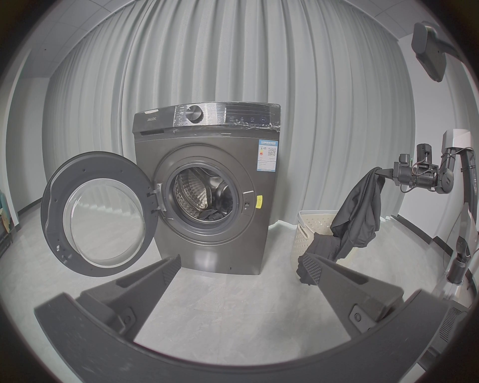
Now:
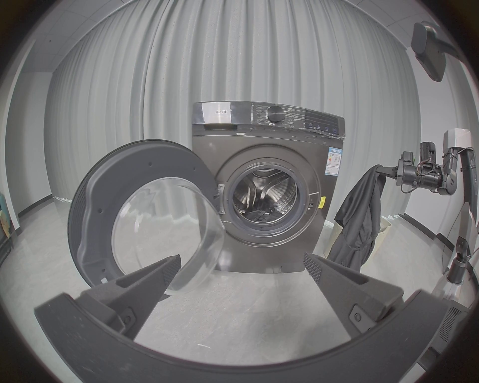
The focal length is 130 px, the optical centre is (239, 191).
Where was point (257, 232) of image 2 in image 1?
[197, 230]
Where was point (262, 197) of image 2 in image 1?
[218, 196]
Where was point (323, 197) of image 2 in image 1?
[260, 196]
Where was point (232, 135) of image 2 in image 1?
[161, 138]
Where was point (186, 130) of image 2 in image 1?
hidden
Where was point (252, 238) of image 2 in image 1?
[194, 235]
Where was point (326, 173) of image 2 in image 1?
[259, 169]
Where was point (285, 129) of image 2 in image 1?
[204, 127]
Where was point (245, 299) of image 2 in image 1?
[191, 295]
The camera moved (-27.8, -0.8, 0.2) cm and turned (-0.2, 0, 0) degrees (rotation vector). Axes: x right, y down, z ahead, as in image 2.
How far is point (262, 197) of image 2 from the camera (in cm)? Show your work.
Match in image 1: (218, 196)
Lens distortion: small
Corrected for the turn = (218, 196) rotated by (0.2, 0, 0) degrees = (218, 196)
Disparity in x = 218 - 262 = -44 px
Pixels from centre = 218 - 239 = -21 px
Depth = (focal length · move right - pixels from centre · move ahead) / disparity = (130 · (-27.8) - (-21) · 0.2) / (-44) = (-3614 - (-4.2)) / (-44) = -3609.8 / (-44) = 82.0 cm
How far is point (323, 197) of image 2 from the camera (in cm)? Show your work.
Match in image 1: (260, 196)
Lens distortion: too large to triangulate
Depth by eye ≈ 49.3 cm
